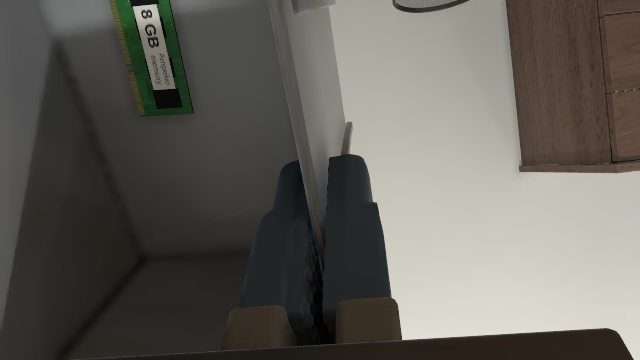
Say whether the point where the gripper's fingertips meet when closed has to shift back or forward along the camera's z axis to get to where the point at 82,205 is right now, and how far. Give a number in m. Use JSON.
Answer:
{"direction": "forward", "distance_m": 0.087}

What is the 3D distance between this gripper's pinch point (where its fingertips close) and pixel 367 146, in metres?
1.257

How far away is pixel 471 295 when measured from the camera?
1390mm

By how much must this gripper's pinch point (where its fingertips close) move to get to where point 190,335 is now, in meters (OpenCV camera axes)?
(-0.065, 0.065, 0.063)

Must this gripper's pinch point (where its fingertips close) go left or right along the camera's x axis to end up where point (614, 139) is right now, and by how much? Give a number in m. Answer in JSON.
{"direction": "right", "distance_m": 0.674}

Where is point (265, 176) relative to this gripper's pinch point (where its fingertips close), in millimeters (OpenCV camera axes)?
(-34, -10, 98)

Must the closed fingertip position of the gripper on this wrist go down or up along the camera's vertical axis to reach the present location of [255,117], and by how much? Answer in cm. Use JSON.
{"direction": "up", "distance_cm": 4.1}

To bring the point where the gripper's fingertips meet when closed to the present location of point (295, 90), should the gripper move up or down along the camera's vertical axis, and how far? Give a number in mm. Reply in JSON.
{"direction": "up", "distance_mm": 26}

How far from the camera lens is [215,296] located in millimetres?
217

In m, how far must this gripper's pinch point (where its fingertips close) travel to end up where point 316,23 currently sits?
0.059

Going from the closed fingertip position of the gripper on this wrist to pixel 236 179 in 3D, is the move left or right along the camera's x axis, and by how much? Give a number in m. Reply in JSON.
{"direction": "left", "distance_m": 0.051}

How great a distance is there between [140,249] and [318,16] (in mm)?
191

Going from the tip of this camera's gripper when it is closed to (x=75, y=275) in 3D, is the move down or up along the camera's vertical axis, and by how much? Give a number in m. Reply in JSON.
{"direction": "down", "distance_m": 0.041}

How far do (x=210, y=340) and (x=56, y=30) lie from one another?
17.2 cm

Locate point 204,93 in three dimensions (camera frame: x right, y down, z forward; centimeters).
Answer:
(-6.0, -4.5, 21.4)

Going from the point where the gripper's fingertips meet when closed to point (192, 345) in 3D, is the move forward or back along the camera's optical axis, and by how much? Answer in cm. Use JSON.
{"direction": "forward", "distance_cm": 5.7}

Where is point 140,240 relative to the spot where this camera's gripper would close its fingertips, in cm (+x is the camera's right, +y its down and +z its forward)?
(-11.6, 3.0, 12.6)

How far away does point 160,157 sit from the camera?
0.232m

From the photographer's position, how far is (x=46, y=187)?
7.75 inches

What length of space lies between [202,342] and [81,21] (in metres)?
0.168
